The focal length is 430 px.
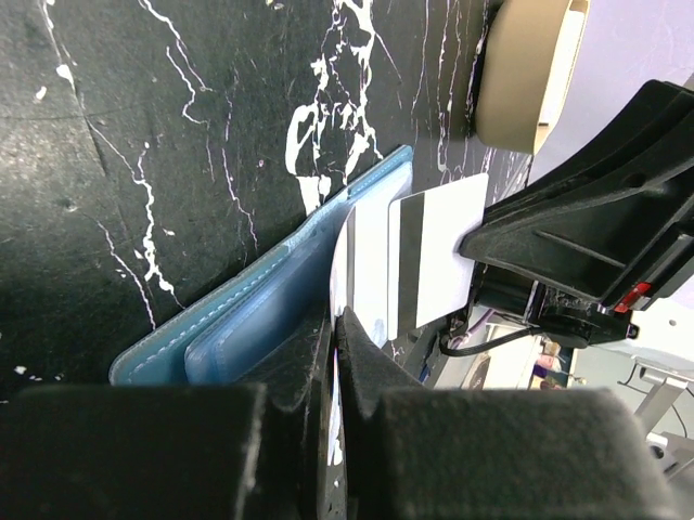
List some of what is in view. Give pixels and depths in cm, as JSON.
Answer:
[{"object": "credit cards", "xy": [439, 260], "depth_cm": 21.0}, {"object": "tray", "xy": [522, 76], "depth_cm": 25.9}, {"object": "card holder", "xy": [248, 325], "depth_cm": 11.3}]

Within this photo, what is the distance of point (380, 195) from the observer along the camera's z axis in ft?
0.570

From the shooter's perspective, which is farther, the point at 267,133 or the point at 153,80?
the point at 267,133

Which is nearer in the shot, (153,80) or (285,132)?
(153,80)

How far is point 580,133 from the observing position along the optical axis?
0.607 meters

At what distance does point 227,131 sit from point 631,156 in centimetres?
19.5

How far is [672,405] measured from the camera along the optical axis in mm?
759

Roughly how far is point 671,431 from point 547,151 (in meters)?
0.609

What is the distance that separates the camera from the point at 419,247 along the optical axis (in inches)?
7.87

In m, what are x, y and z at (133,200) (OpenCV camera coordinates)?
(-0.041, -0.012, 0.084)

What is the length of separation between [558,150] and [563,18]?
1.461ft

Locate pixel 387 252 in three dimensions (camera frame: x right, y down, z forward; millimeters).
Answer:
(22, -5, 193)

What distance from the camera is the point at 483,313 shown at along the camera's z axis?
0.564 m

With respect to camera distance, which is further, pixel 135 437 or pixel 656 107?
pixel 656 107

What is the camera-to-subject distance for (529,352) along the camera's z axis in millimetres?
818

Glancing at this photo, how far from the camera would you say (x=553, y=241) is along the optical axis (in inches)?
8.23

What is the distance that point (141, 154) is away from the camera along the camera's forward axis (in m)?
0.082

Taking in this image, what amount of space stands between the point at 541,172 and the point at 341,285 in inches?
24.74
